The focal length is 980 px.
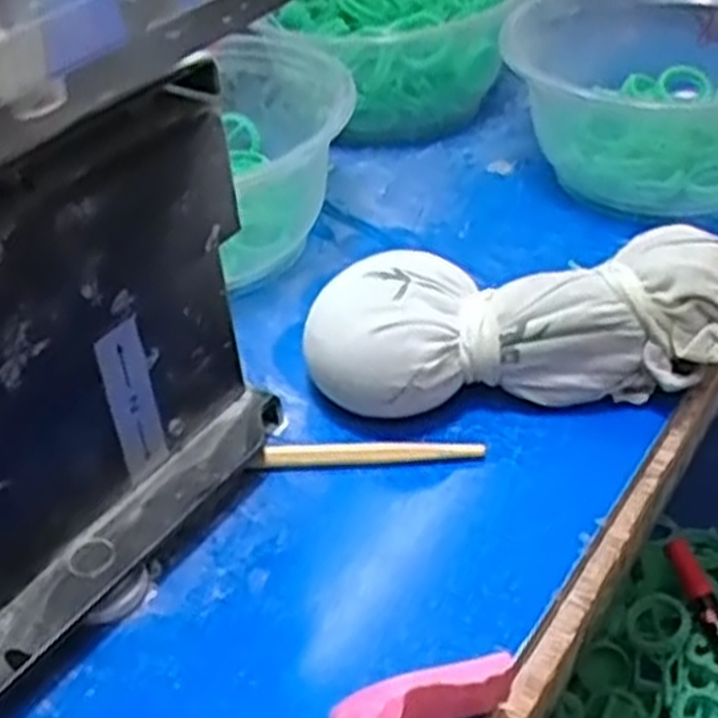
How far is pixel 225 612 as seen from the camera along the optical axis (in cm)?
26.3

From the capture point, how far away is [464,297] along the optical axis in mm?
314

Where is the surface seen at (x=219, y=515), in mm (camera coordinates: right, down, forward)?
(-41, 47, 290)

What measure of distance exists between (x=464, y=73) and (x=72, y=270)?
26.6 cm

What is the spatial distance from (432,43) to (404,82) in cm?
2.2

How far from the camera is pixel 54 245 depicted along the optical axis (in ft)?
0.72

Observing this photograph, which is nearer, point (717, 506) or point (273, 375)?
point (273, 375)

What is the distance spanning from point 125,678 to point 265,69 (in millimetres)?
262

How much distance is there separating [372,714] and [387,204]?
249 mm

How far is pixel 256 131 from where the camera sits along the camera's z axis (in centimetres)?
42.1

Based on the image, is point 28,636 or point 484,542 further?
point 484,542

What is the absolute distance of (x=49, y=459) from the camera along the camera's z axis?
0.804 feet

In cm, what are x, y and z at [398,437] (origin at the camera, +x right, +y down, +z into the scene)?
(1.2, 2.5, 30.7)

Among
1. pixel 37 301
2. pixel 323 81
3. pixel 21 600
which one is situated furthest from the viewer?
pixel 323 81

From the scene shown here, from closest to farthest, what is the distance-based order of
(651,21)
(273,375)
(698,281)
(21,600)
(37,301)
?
(37,301)
(21,600)
(698,281)
(273,375)
(651,21)

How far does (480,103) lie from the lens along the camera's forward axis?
47.0cm

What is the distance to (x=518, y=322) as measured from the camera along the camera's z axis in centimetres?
29.6

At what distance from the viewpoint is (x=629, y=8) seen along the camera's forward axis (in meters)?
0.45

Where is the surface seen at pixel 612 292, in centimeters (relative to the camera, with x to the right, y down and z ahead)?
(7.5, -2.0, 29.2)

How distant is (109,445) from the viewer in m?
0.26

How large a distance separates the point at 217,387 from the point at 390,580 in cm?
7.8

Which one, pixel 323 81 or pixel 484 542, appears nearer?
pixel 484 542

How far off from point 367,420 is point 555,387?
5.9 cm
